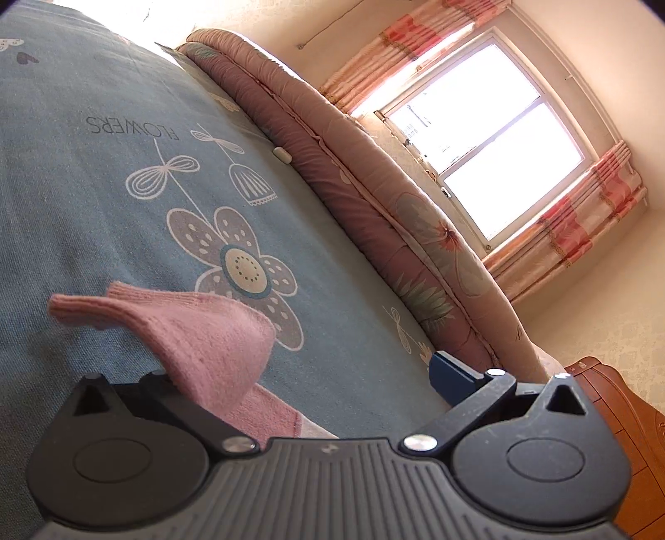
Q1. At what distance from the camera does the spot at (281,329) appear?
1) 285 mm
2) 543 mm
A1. 1

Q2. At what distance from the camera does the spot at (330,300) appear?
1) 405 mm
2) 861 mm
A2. 1

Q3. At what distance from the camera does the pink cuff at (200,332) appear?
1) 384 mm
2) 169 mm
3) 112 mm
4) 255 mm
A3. 3

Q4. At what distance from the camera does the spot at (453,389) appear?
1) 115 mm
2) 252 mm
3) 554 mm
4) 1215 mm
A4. 1

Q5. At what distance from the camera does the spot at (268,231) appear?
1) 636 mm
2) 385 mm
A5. 2

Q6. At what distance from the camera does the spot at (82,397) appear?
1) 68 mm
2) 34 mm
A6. 1

